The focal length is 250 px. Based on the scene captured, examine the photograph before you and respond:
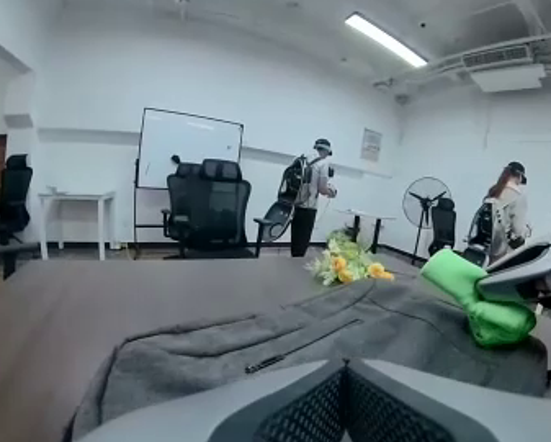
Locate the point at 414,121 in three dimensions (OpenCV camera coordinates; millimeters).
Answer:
(2460, -1903, 3928)

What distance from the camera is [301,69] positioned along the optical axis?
346.1 cm

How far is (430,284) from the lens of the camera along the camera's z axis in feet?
2.08

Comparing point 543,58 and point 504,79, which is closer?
point 543,58

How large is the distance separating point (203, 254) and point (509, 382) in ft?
6.07

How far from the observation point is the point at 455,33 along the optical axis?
2.25 m

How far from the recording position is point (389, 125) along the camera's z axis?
4167 millimetres

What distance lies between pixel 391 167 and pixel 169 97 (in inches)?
150.88

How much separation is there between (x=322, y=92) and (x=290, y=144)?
1014mm

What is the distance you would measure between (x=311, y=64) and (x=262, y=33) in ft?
2.83

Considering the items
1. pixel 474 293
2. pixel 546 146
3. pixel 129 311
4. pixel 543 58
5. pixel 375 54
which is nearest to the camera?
pixel 474 293

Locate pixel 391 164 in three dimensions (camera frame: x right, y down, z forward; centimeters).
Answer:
(217.2, -113.0, 432.9)

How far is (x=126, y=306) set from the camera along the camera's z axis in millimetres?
425

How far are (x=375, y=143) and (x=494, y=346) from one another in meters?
4.50

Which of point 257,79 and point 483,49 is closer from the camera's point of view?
point 483,49

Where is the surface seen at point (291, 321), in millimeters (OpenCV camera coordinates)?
(18, 135, 317)

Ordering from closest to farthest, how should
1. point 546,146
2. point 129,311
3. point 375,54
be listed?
point 129,311
point 546,146
point 375,54

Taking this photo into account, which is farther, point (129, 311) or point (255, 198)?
point (255, 198)

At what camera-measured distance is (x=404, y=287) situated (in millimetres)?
338

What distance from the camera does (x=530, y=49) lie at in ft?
4.87

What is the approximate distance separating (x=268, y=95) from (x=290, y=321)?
11.890ft

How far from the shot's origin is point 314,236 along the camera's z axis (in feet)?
13.37

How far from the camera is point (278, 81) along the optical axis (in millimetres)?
3392
